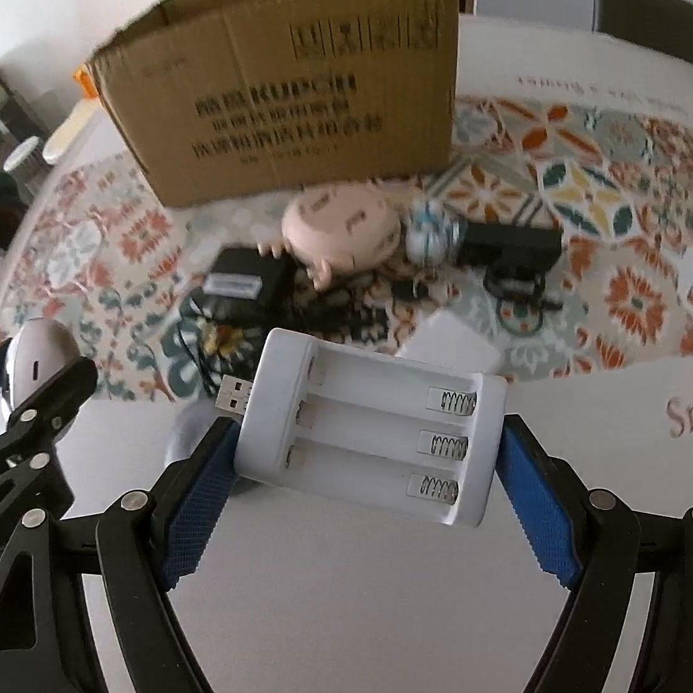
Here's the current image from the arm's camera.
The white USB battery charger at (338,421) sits 107 millimeters from the camera.
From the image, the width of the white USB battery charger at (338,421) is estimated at 43 millimeters.
